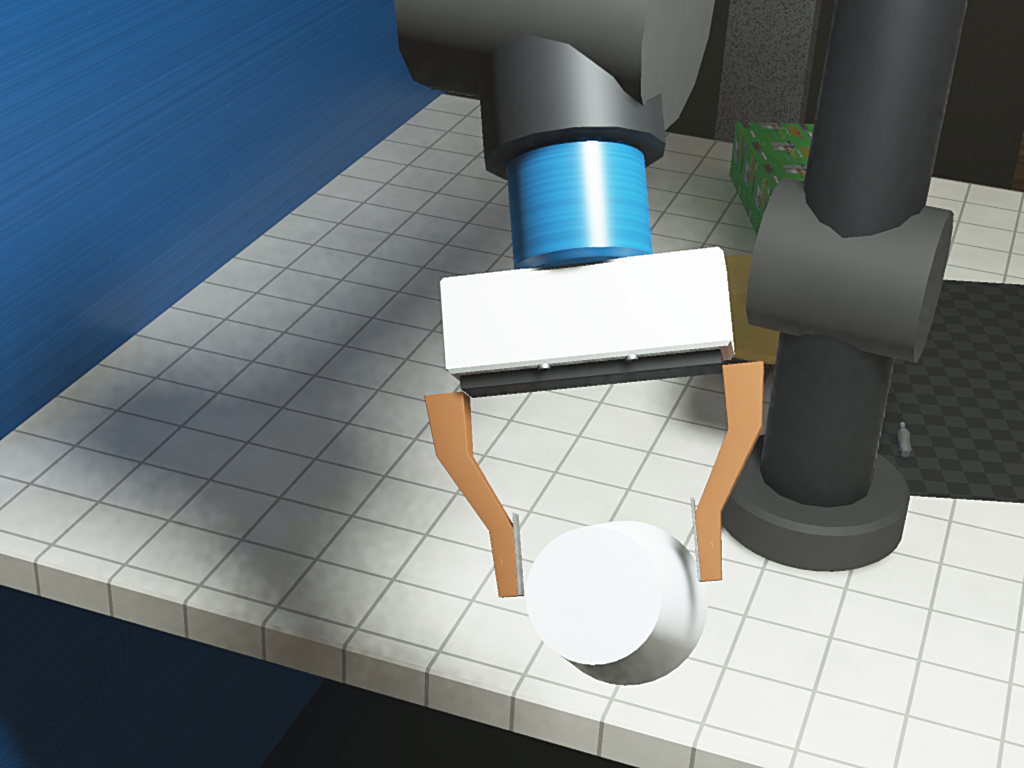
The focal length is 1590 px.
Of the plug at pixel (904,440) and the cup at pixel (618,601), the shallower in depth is the cup.
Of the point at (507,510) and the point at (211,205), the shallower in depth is the point at (507,510).
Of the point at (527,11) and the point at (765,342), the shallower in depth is the point at (527,11).
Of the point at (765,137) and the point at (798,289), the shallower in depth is the point at (798,289).
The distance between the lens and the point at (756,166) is 1.492 m.
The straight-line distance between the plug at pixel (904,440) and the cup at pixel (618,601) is 0.656 m.
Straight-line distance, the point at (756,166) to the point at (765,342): 0.264 m.
